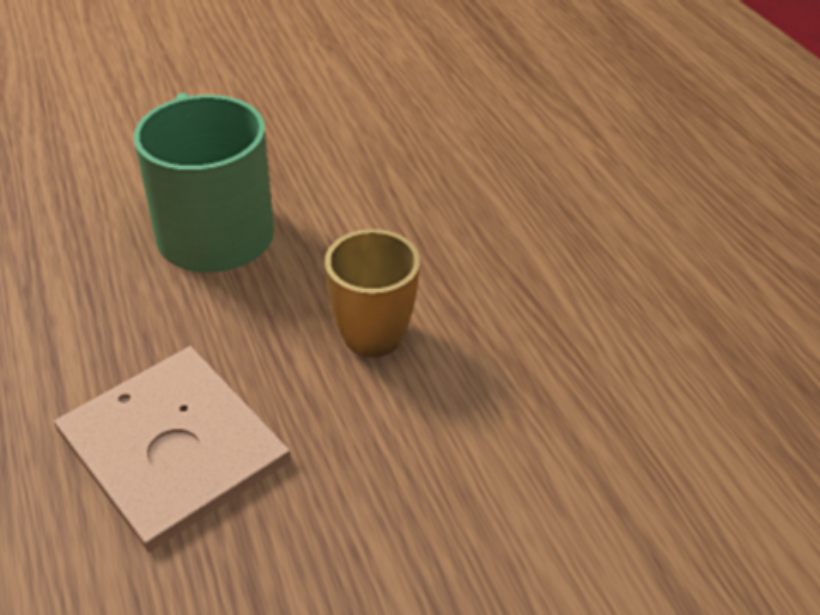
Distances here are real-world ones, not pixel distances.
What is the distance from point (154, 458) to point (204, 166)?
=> 16.3 cm
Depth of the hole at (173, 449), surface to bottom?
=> 0.3 cm
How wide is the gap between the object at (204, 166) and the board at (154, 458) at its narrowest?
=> 6.8 cm
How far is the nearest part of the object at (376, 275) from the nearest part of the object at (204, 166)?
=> 7.3 cm
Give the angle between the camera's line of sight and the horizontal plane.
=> 45°
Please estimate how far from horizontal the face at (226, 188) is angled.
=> 90°
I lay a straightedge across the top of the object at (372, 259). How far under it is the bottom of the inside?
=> 5.1 cm
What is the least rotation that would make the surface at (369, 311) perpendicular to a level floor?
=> 3°
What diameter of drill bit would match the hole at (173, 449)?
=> 2.7 cm
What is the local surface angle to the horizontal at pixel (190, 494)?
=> 0°
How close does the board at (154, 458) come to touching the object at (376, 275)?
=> 6.6 cm
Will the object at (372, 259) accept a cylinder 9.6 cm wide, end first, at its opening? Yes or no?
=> no
